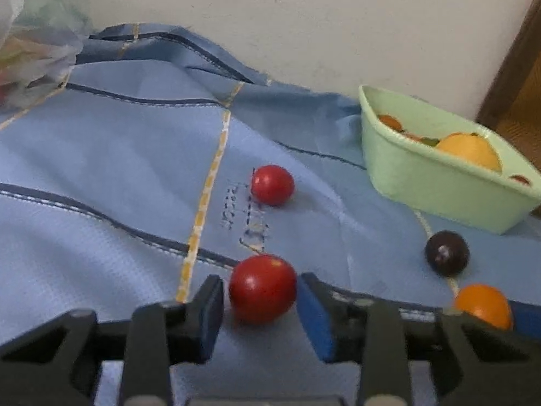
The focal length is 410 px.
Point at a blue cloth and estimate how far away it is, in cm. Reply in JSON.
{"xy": [71, 206], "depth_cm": 19.5}
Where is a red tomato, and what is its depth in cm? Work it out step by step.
Location: (262, 289)
Edges: (262, 255), (262, 323)
Size in the image = 323 − 255 = 68 px
True size ≈ 2.7 cm
Depth = focal length × true size / size in the image = 410 × 2.7 / 68 = 16.3 cm
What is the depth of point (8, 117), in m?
0.251
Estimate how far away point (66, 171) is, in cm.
22.2
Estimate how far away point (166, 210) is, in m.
0.220
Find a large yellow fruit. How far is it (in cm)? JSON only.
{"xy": [468, 147], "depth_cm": 29.3}
